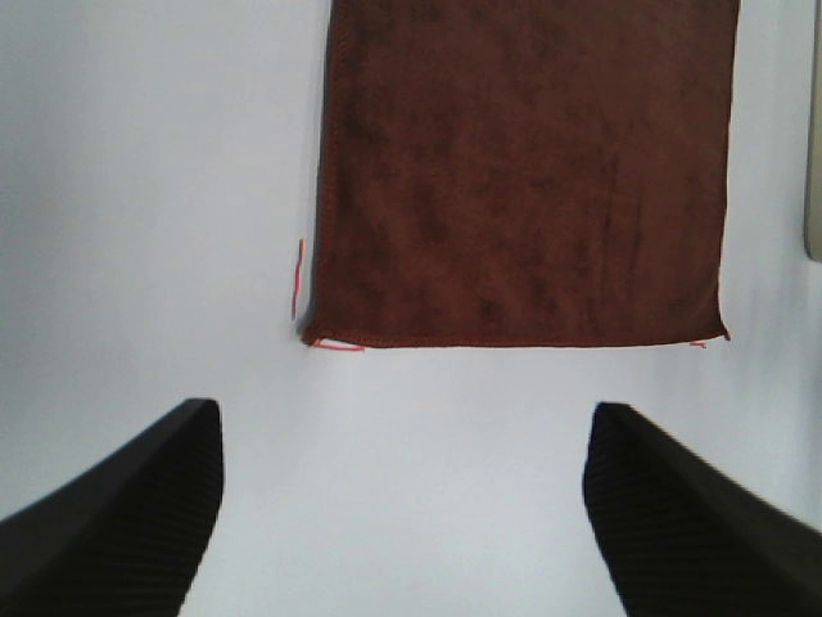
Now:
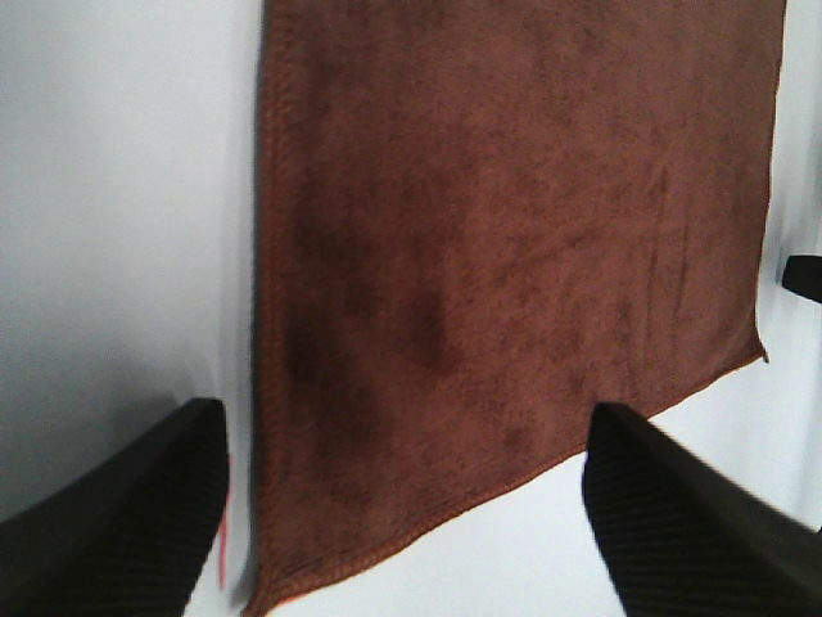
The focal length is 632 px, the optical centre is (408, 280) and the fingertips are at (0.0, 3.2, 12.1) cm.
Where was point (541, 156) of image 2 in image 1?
[508, 119]
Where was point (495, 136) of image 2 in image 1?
[474, 97]
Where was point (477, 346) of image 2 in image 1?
[459, 230]
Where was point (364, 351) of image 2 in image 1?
[382, 203]
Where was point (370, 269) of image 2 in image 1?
[388, 155]
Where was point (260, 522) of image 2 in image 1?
[317, 283]
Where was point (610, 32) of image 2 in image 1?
[562, 48]
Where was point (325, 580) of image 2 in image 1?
[353, 339]
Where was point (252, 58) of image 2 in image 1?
[326, 19]
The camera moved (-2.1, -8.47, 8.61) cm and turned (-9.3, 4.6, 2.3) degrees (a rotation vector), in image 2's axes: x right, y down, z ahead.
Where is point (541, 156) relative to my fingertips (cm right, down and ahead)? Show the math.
In image 1: (508, 119)
Lens distortion: small
Without the rotation = (508, 119) rotated by (9.3, -4.6, -2.3) degrees = (452, 3)
Parallax in y = 3 - 156 = -153 px
Pixels from centre = 3 - 280 = -277 px
Depth = (focal length × move down - pixels from centre × move ahead) / parallax = (632 × (-8.47) - (-277) × 8.61) / (-153) = (-5353.04 - (-2384.97)) / (-153) = -2968.07 / (-153) = 19.4 cm
Right of the camera = (x - centre x) × depth / focal length = (541 - 408) × 19.4 / 632 = 4.1 cm
Down from the camera = (y - centre y) × depth / focal length = (156 - 280) × 19.4 / 632 = -3.8 cm
From the fingertips = (right, down, depth) - fingertips = (4.1, -3.8, 19.4) - (0.0, 3.2, 12.1) = (4.1, -7.0, 7.3) cm
Between the fingers? no
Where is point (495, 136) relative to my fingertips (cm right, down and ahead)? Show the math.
In image 1: (474, 97)
Lens distortion: small
Without the rotation = (474, 97) rotated by (9.3, -4.6, -2.3) degrees = (416, -21)
Parallax in y = -21 - 136 = -157 px
Pixels from centre = -21 - 280 = -301 px
Depth = (focal length × move down - pixels from centre × move ahead) / parallax = (632 × (-8.47) - (-301) × 8.61) / (-157) = (-5353.04 - (-2591.61)) / (-157) = -2761.43 / (-157) = 17.6 cm
Right of the camera = (x - centre x) × depth / focal length = (495 - 408) × 17.6 / 632 = 2.4 cm
Down from the camera = (y - centre y) × depth / focal length = (136 - 280) × 17.6 / 632 = -4.0 cm
From the fingertips = (right, down, depth) - fingertips = (2.4, -4.0, 17.6) - (0.0, 3.2, 12.1) = (2.4, -7.2, 5.5) cm
Between the fingers? no
